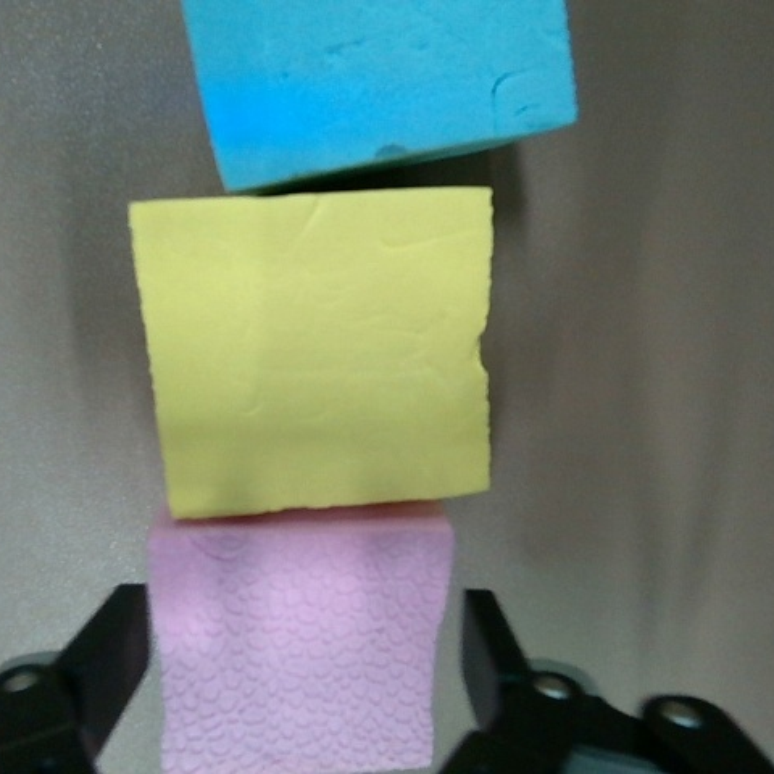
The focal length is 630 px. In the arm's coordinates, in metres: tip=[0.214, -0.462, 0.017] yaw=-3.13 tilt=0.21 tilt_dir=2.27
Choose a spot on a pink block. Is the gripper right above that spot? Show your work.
Pink block: pixel (294, 647)
Where the gripper would land: (306, 630)
Offset right in the image ≈ -0.004 m
Offset up in the image ≈ 0.020 m (measured parallel to the ground, though from here the point appears below the landing spot)
Image right, in the arm's axes = (cos(yaw), sin(yaw)) = (cos(-3.13), sin(-3.13)) = (-1.000, -0.012)
Image up, in the arm's axes = (-sin(yaw), cos(yaw)) = (0.012, -1.000)
Move = offset right × image right + offset up × image up = -0.004 × (-1.000, -0.012) + 0.020 × (0.012, -1.000) = (0.004, -0.020) m
New position = tip + move = (0.214, -0.462) + (0.004, -0.020) = (0.218, -0.482) m
Distance to move = √(0.004² + (-0.020)²) = 0.02040 m
Lined up (within 0.02 m)? 0.02040 ≥ 0.02, so no
